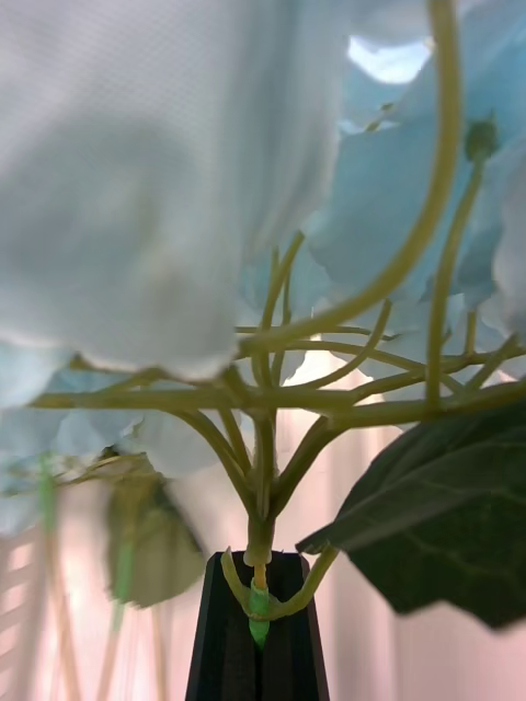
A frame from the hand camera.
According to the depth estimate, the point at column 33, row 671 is twenty-nine centimetres from the camera.
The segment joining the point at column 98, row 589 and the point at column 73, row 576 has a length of two centimetres.
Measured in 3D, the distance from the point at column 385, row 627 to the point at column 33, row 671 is twenty-five centimetres.
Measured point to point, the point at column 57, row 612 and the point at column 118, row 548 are six centimetres apart.
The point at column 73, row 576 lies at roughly thirty-one centimetres from the camera.
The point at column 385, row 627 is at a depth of thirty-one centimetres.
